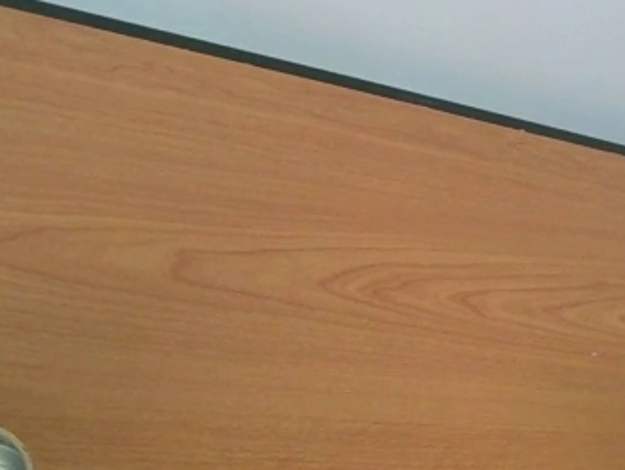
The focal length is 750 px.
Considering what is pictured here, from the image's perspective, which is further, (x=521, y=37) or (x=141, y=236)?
(x=521, y=37)

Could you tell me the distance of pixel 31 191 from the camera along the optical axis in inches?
16.51

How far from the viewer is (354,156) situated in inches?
21.38

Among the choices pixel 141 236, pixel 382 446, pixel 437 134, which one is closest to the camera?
pixel 382 446

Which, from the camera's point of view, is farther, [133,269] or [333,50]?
[333,50]

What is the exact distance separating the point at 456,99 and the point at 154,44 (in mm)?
274

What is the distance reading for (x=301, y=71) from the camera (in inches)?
24.10

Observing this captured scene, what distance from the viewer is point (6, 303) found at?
1.211ft

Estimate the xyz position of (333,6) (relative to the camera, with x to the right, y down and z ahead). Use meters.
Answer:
(0.016, -0.175, 0.583)

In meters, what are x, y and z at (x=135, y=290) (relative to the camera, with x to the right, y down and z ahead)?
(-0.095, 0.030, 0.402)

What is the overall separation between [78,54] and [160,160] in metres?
0.10

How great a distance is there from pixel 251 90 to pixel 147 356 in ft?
0.79

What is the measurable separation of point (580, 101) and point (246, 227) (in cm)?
38.6

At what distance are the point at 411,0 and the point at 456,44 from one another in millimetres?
62

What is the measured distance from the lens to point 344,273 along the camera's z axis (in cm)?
46.6

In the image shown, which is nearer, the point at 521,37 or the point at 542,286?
the point at 542,286

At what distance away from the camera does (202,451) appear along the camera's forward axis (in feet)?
1.17

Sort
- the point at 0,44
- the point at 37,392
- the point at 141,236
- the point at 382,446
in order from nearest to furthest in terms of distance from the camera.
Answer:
1. the point at 37,392
2. the point at 382,446
3. the point at 141,236
4. the point at 0,44

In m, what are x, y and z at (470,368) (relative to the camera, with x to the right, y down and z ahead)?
(0.097, 0.082, 0.454)

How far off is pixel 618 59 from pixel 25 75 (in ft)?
1.60

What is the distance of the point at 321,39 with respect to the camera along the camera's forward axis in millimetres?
605

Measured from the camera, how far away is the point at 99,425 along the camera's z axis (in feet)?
1.14

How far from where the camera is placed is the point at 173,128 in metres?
0.49
